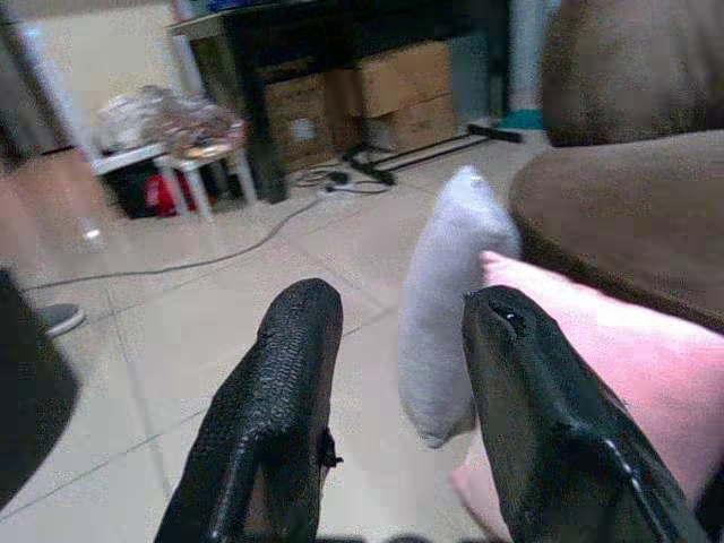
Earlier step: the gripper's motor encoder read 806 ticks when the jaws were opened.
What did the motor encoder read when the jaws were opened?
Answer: The encoder read 806 ticks when the jaws were opened.
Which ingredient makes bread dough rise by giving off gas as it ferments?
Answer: Yeast
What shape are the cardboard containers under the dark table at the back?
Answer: They are box-shaped, with flat rectangular sides.
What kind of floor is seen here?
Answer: It is a pale tiled floor inside a room.
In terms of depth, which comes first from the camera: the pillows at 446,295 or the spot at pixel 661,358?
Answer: the spot at pixel 661,358
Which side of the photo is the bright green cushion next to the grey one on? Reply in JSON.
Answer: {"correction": "The cushion next to the grey one is pink, not bright green.", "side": "right"}
